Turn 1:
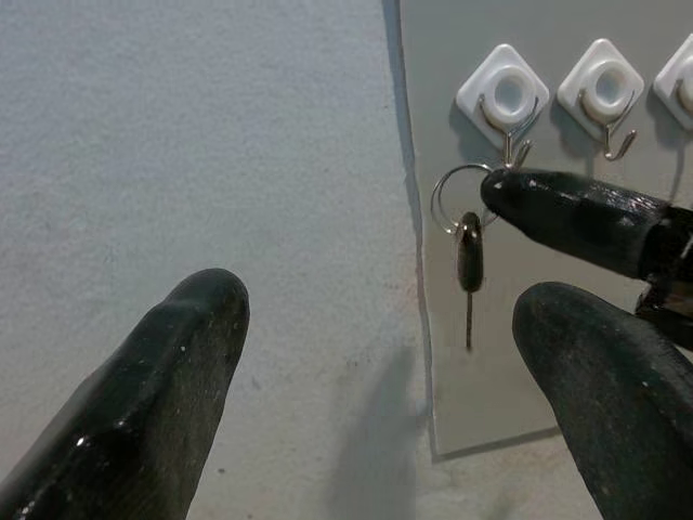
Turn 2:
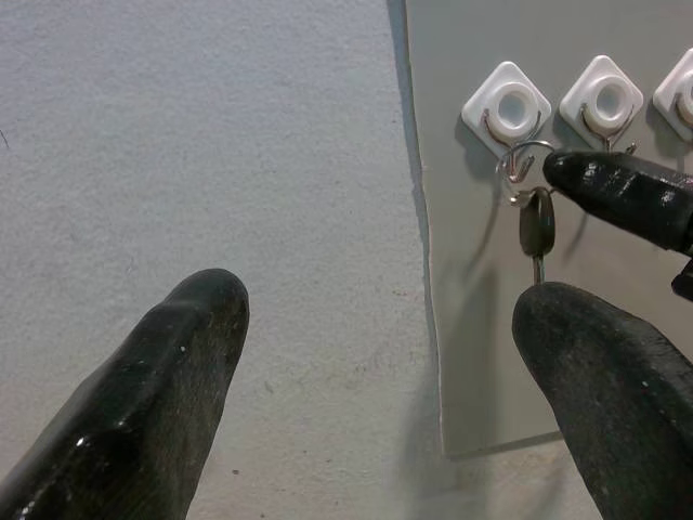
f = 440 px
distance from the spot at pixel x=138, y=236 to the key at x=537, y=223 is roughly twenty-one centimetres
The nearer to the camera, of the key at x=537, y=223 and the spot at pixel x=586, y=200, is the spot at pixel x=586, y=200.
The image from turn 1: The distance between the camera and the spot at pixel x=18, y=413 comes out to twenty-three centimetres.
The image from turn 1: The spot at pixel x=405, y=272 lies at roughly twenty-six centimetres from the camera.
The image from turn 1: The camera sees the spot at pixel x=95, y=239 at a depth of twenty-two centimetres.
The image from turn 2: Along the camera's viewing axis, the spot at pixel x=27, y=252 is twenty-two centimetres out.
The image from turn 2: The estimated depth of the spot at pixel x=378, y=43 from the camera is twenty-four centimetres.
